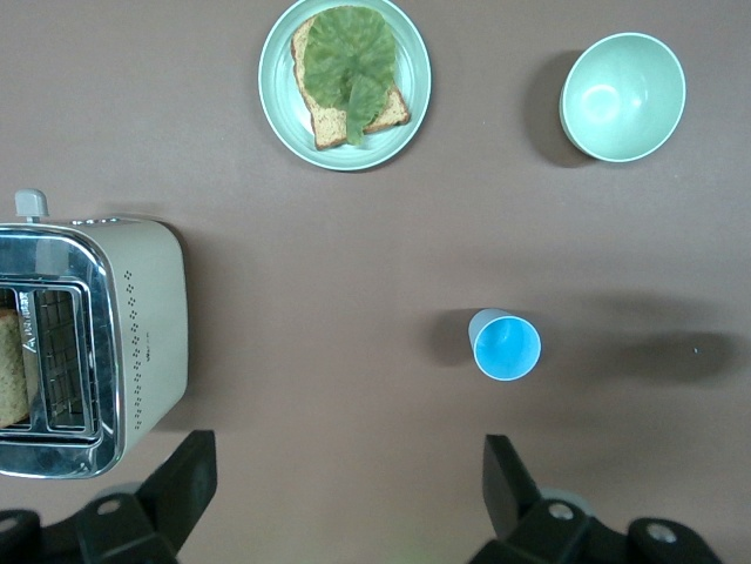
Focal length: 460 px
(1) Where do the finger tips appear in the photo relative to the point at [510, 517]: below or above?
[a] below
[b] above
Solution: [b]
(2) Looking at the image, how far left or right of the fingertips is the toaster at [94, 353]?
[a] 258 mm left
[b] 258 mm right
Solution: [a]
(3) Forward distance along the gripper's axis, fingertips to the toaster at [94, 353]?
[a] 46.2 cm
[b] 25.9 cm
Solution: [b]
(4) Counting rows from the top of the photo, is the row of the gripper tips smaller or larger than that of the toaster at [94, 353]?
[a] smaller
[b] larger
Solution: [b]
